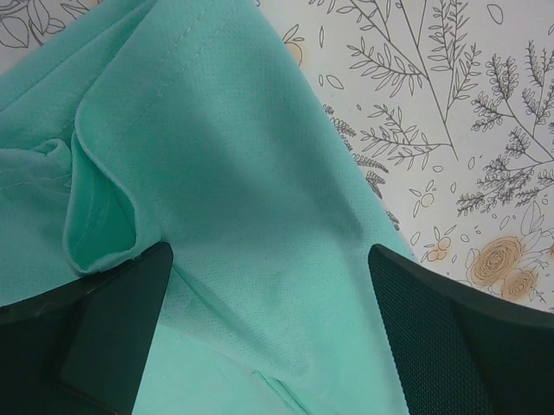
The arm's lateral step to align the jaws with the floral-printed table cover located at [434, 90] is 75 millimeters to the right.
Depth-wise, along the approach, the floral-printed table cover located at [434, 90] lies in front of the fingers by 58 millimeters.
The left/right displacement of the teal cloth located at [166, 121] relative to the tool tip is 37 millimeters to the left.
